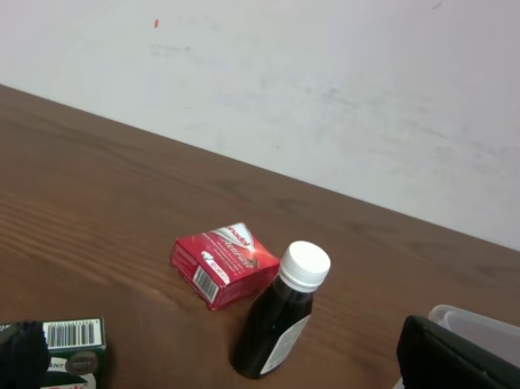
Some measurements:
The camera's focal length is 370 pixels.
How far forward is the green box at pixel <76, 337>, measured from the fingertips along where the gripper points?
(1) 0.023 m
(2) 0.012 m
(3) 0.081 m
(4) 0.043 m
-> (3) 0.081 m
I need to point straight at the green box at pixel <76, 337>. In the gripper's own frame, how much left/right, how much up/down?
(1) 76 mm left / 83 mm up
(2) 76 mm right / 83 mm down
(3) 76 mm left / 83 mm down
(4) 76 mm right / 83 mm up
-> (3) 76 mm left / 83 mm down
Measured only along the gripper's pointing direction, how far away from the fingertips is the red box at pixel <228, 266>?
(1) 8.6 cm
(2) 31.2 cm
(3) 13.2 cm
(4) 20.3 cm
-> (4) 20.3 cm
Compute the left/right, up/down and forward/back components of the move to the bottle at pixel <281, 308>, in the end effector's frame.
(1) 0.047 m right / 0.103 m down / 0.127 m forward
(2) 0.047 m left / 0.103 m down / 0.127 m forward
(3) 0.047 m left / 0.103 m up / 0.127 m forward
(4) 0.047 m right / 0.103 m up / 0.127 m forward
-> (1) 0.047 m right / 0.103 m down / 0.127 m forward
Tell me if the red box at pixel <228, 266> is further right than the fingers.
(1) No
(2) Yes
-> (2) Yes
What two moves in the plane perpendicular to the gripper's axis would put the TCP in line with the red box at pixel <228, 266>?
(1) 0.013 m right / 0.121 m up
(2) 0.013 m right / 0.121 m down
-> (2) 0.013 m right / 0.121 m down
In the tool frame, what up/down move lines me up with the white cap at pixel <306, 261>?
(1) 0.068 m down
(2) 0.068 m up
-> (1) 0.068 m down
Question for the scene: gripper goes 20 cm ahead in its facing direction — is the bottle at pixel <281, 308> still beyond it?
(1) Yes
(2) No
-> (2) No
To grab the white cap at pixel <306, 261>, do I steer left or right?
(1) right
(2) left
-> (1) right
